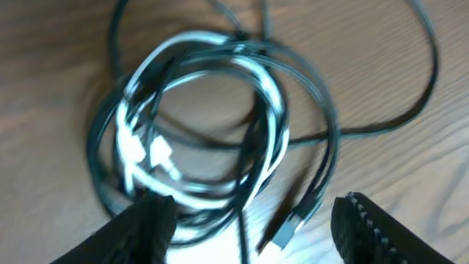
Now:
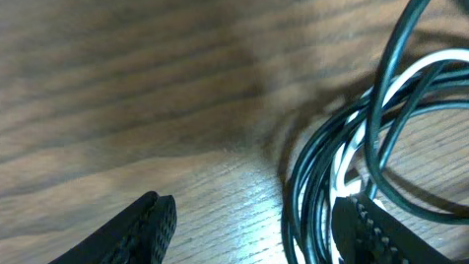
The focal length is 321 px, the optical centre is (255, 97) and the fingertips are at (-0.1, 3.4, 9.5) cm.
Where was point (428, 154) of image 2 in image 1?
[200, 108]
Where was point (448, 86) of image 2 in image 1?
[201, 60]
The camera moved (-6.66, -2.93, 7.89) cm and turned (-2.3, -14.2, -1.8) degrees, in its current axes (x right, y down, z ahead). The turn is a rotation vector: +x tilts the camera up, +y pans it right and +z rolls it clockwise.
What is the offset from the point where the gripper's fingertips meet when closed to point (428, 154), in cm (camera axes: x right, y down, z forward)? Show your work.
In image 1: (200, 108)
Lens distortion: small
Without the rotation = (200, 108) rotated by (2.3, 14.2, 1.8) degrees = (280, 95)
Shift in x = 280 - 428 = -148 px
Pixels from centre = 280 - 255 = 25 px
Depth = (focal length * move right - pixels from centre * move ahead) / shift = (321 * (-6.66) - 25 * 7.89) / (-148) = (-2137.86 - 197.25) / (-148) = -2335.11 / (-148) = 15.8 cm
Right of the camera = (x - centre x) * depth / focal length = (428 - 255) * 15.8 / 321 = 8.5 cm
Down from the camera = (y - centre y) * depth / focal length = (154 - 97) * 15.8 / 321 = 2.8 cm
Offset = (right, down, depth) - fingertips = (8.5, 2.8, 15.8) - (-0.1, 3.4, 9.5) = (8.6, -0.6, 6.3) cm
Between the fingers? no
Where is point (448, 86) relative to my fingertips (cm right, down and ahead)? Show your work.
In image 1: (201, 60)
Lens distortion: small
Without the rotation = (201, 60) rotated by (2.3, 14.2, 1.8) degrees = (282, 47)
Shift in x = 282 - 448 = -166 px
Pixels from centre = 282 - 255 = 27 px
Depth = (focal length * move right - pixels from centre * move ahead) / shift = (321 * (-6.66) - 27 * 7.89) / (-166) = (-2137.86 - 213.03) / (-166) = -2350.89 / (-166) = 14.2 cm
Right of the camera = (x - centre x) * depth / focal length = (448 - 255) * 14.2 / 321 = 8.5 cm
Down from the camera = (y - centre y) * depth / focal length = (86 - 97) * 14.2 / 321 = -0.5 cm
Offset = (right, down, depth) - fingertips = (8.5, -0.5, 14.2) - (-0.1, 3.4, 9.5) = (8.6, -3.9, 4.7) cm
Between the fingers? no
